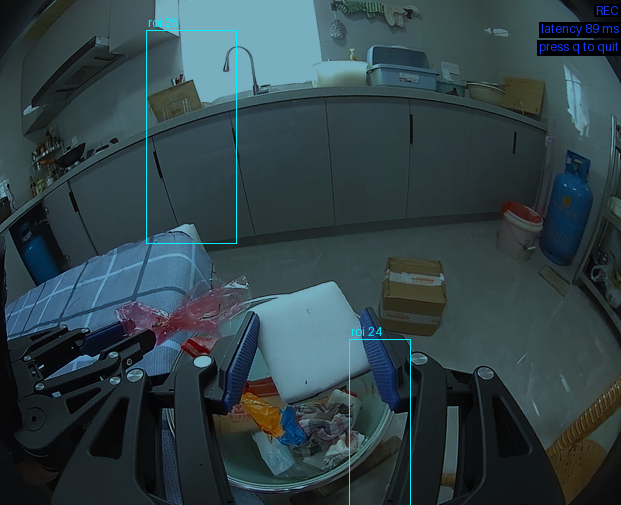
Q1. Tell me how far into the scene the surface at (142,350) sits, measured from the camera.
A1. about 135mm

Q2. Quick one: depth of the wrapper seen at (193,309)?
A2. about 155mm

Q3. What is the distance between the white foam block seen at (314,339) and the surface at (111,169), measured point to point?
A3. about 1467mm

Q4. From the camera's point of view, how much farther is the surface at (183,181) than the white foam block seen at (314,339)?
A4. about 928mm

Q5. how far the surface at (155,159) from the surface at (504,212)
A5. about 1792mm

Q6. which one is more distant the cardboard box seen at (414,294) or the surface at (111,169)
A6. the surface at (111,169)

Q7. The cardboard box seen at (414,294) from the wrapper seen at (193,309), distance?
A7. about 667mm

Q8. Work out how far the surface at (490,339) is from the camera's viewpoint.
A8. about 653mm

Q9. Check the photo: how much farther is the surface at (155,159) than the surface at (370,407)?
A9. about 737mm

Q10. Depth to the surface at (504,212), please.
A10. about 910mm

